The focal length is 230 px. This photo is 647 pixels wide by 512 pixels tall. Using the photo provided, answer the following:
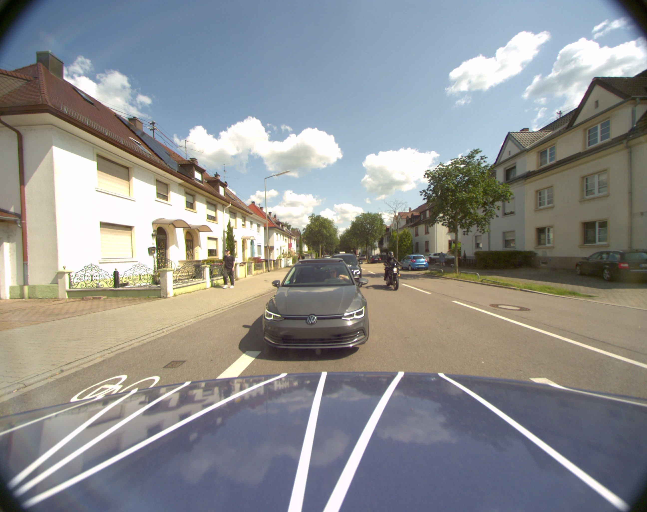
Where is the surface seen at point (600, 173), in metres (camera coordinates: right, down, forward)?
(16.72, -5.13, 13.76)

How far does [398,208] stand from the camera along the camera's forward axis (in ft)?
84.0

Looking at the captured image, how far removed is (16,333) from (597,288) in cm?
1875

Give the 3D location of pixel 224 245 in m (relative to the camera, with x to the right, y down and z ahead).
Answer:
(-9.03, -1.13, 20.45)

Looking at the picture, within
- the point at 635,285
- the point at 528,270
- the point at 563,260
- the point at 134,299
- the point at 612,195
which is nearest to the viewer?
the point at 134,299

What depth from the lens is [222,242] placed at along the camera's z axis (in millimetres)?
20086

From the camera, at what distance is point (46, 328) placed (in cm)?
508

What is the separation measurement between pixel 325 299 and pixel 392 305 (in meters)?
3.95

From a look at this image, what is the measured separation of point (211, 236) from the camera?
18.2m

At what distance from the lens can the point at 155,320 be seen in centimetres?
597

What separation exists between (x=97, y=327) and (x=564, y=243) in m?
24.7

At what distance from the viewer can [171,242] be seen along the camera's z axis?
1371 cm

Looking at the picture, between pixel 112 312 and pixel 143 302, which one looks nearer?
pixel 112 312

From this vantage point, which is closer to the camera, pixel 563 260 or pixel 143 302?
pixel 143 302

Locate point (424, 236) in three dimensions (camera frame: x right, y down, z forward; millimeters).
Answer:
(17520, -3884, 40051)

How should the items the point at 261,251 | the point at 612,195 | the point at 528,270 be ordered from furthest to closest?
1. the point at 261,251
2. the point at 528,270
3. the point at 612,195

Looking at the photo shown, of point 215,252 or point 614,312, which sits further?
point 215,252

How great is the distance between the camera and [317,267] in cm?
552

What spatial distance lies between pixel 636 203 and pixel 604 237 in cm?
238

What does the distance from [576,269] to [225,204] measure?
81.8 ft

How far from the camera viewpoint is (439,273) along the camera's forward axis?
56.1ft

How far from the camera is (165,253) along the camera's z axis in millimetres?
13477

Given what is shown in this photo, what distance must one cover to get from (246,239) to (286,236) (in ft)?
84.4
